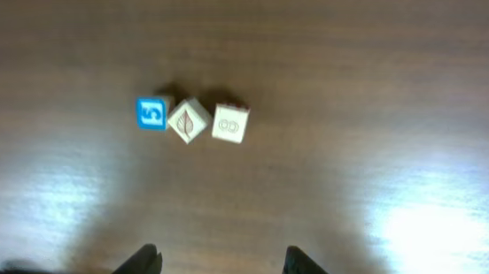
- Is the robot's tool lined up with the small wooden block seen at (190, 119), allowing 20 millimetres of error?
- no
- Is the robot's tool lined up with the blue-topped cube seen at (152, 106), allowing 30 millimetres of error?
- no
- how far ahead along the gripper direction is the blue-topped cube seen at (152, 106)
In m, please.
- 0.223 metres along the approach axis.
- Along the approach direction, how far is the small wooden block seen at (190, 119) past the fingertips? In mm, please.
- 212 millimetres forward.
